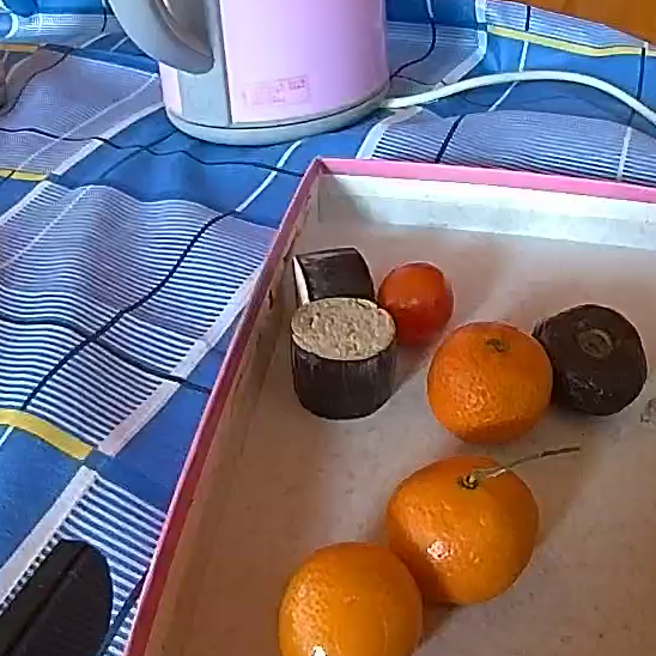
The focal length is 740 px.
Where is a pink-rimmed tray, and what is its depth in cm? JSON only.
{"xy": [207, 462], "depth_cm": 19.6}
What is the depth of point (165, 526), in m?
0.171
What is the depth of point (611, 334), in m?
0.245
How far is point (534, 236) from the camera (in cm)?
33.0
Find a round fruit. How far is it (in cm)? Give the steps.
Position in the image: (461, 528)
Opposite edges: (424, 467), (508, 588)
Apparent size = √((508 - 424)² + (588 - 467)²) = 147 px
Physical size ≈ 3.8 cm
Distance from the camera = focal length × physical size / apparent size = 740 × 3.8 / 147 = 19.1 cm
